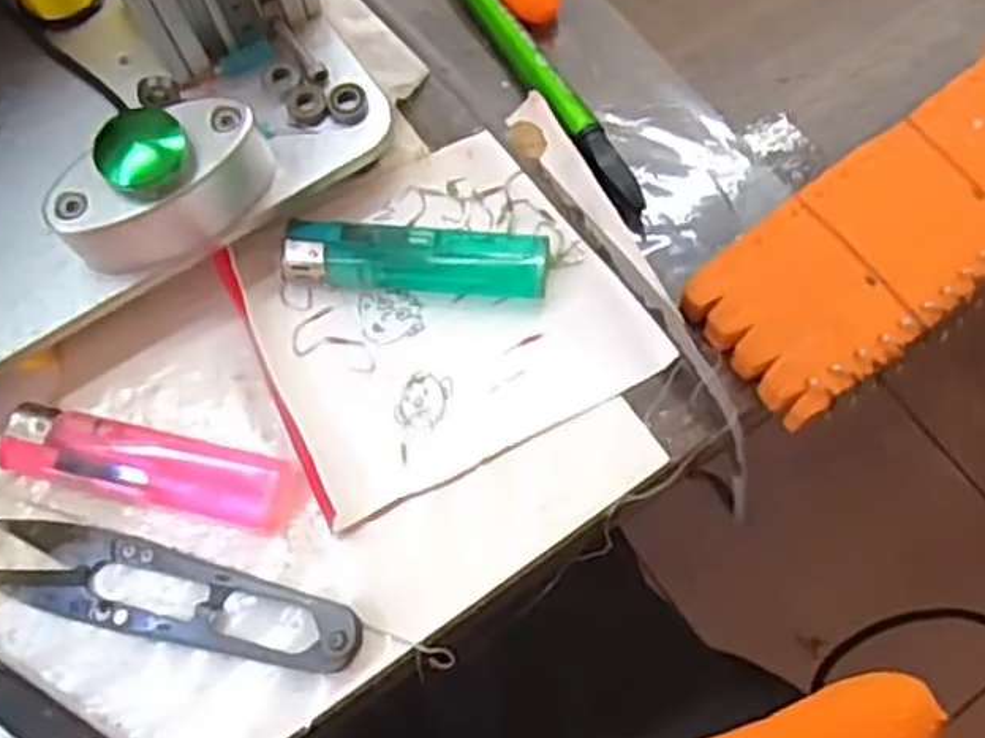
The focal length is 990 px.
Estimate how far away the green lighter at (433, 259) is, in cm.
29.1
